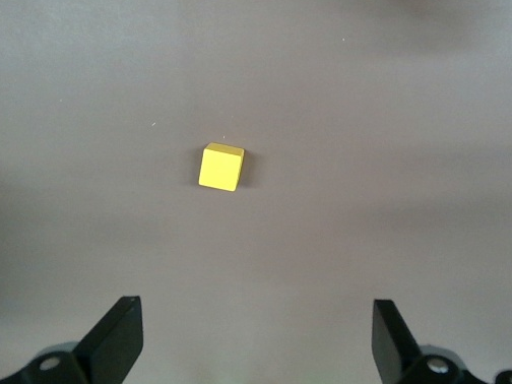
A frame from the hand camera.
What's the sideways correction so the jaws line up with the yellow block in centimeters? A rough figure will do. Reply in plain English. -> My estimate is 7 centimetres left.
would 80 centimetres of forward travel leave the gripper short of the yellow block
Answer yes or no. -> no
